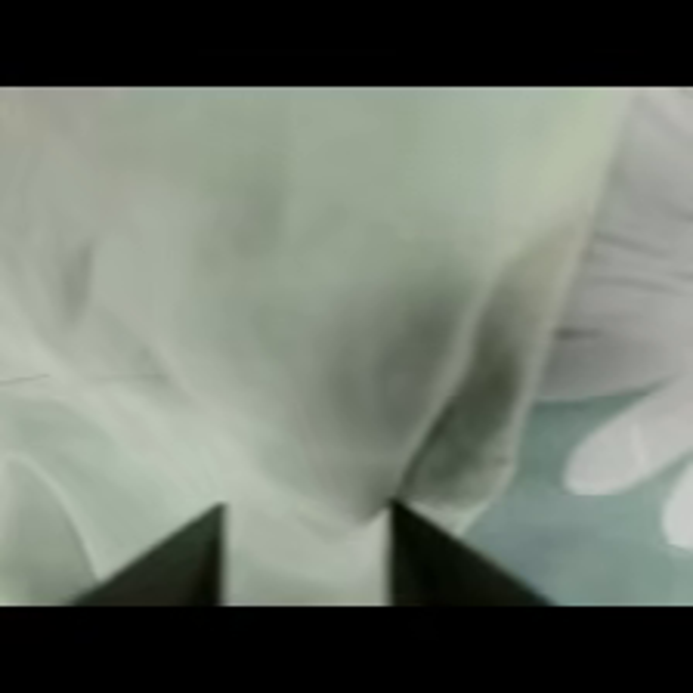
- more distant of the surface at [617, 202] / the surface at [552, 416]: the surface at [552, 416]
